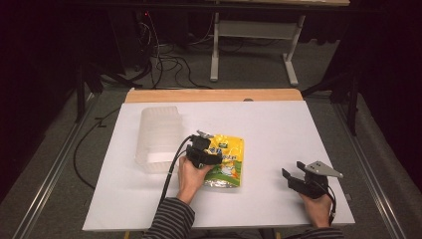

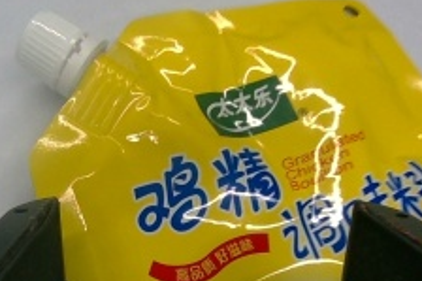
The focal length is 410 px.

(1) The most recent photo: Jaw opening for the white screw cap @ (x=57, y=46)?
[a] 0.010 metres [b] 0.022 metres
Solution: b
